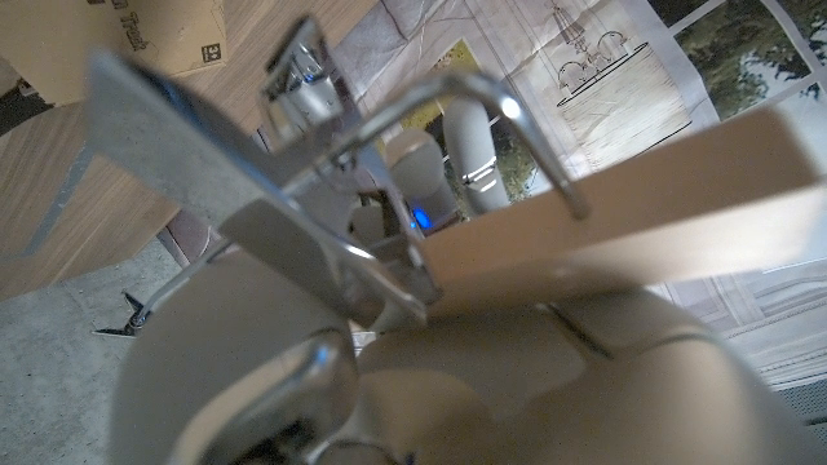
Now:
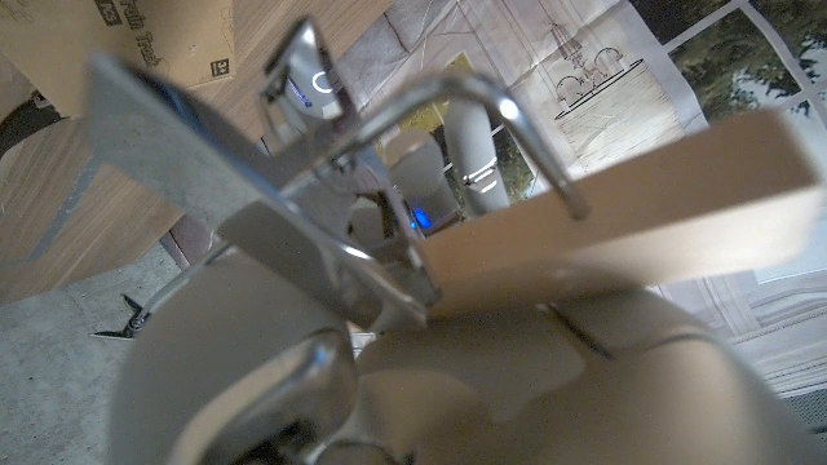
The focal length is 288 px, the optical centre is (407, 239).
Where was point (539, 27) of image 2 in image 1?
[540, 11]
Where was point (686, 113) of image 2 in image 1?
[692, 97]
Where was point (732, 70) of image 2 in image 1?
[739, 52]
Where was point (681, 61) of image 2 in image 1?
[687, 44]
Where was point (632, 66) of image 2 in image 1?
[637, 50]
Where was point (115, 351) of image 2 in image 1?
[114, 348]
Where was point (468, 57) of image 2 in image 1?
[467, 43]
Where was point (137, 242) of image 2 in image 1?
[134, 237]
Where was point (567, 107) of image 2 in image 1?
[570, 94]
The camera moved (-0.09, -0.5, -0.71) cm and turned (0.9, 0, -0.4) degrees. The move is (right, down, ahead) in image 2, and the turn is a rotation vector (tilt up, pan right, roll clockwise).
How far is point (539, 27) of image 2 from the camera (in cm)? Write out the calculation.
In image 1: (540, 11)
Lens distortion: small, but non-square pixels can throw off triangulation
Depth by eye ≈ 40.1 cm
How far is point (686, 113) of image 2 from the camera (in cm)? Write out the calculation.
In image 1: (692, 97)
Lens distortion: small, but non-square pixels can throw off triangulation
Depth by eye ≈ 35.7 cm
